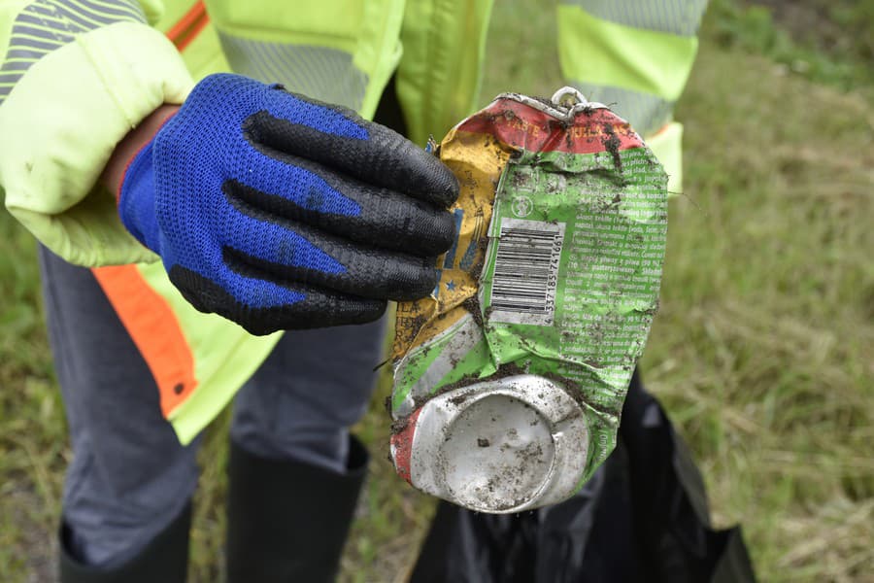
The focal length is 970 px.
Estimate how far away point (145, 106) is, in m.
0.373
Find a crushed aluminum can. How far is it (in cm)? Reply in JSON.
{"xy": [530, 306], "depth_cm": 34.9}
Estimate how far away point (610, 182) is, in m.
0.341
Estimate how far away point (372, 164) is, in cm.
32.9
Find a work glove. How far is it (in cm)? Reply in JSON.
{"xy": [287, 208], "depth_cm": 33.4}
